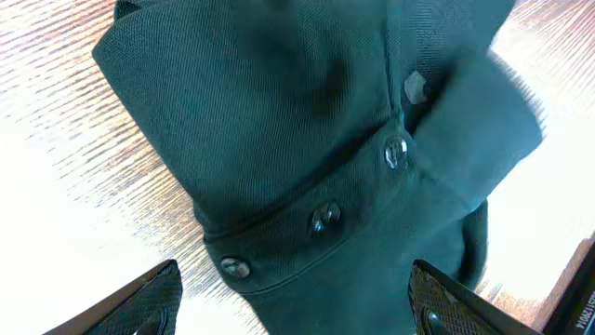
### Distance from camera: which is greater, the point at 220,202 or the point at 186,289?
the point at 186,289

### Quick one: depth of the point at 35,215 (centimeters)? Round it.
around 12 cm

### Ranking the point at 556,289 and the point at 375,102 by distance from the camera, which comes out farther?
the point at 556,289

